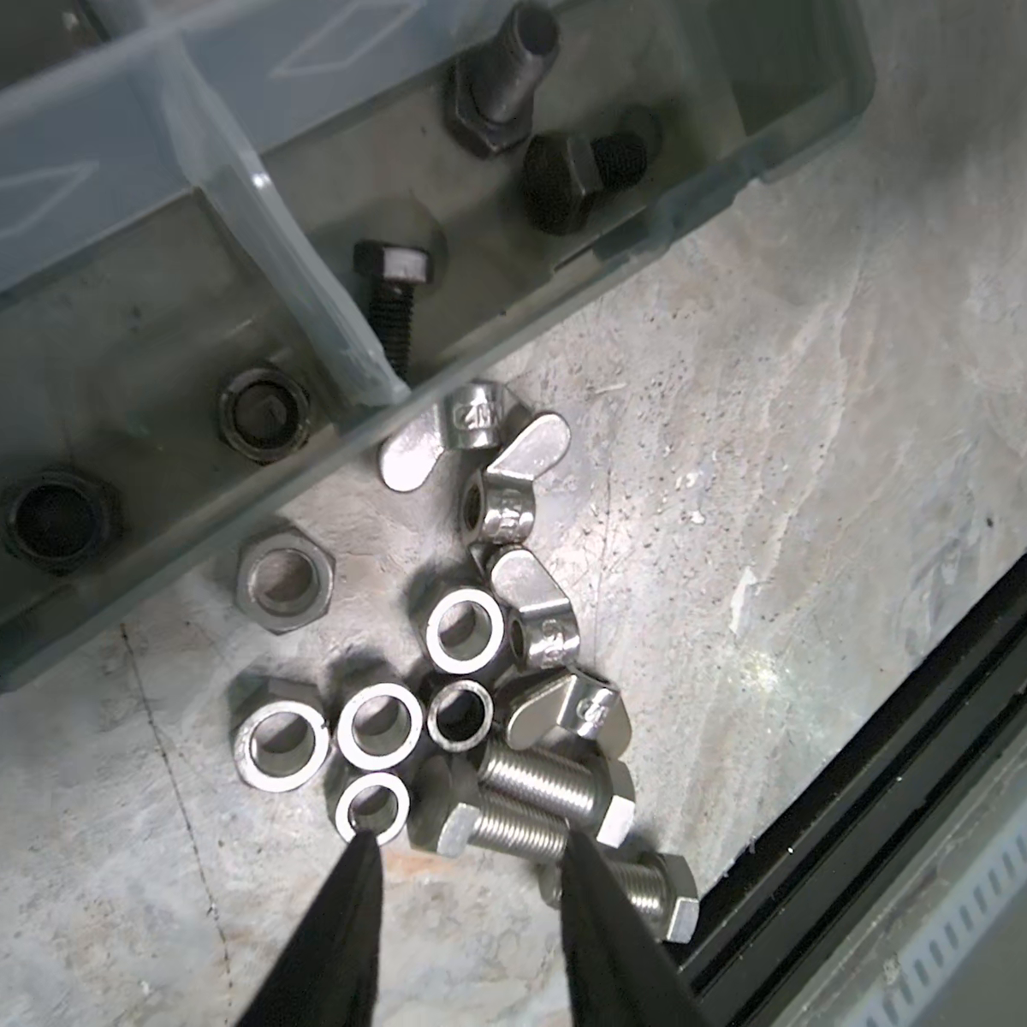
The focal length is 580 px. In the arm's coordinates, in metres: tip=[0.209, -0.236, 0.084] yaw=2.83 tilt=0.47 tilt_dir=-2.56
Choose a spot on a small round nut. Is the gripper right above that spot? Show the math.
Small round nut: at (286, 568)
Spot straight below the gripper: (389, 705)
Offset right in the picture ≈ -0.025 m
Offset up in the picture ≈ 0.035 m
Picture right, in the arm's axes = (cos(yaw), sin(yaw)) = (cos(2.83), sin(2.83)) = (-0.952, 0.307)
Picture up, in the arm's axes = (-sin(yaw), cos(yaw)) = (-0.307, -0.952)
Move = offset right * picture right + offset up * picture up = -0.025 * (-0.952, 0.307) + 0.035 * (-0.307, -0.952) = (0.013, -0.041) m
Goal = tip + move = (0.209, -0.236) + (0.013, -0.041) = (0.222, -0.277) m
Length of the move = sqrt(0.013^2 + (-0.041)^2) = 0.043 m
Lined up (within 0.02 m)? 0.043 >= 0.02, so no
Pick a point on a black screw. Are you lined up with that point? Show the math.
Black screw: at (394, 265)
Spot straight below the gripper: (389, 705)
Offset right in the picture ≈ 0.000 m
Offset up in the picture ≈ 0.102 m
Picture right, in the arm's axes = (cos(yaw), sin(yaw)) = (cos(2.83), sin(2.83)) = (-0.952, 0.307)
Picture up, in the arm's axes = (-sin(yaw), cos(yaw)) = (-0.307, -0.952)
Move = offset right * picture right + offset up * picture up = 0.000 * (-0.952, 0.307) + 0.102 * (-0.307, -0.952) = (-0.031, -0.097) m
Goal = tip + move = (0.209, -0.236) + (-0.031, -0.097) = (0.178, -0.333) m
Length of the move = sqrt((-0.031)^2 + (-0.097)^2) = 0.102 m
Lined up (within 0.02 m)? 0.102 >= 0.02, so no
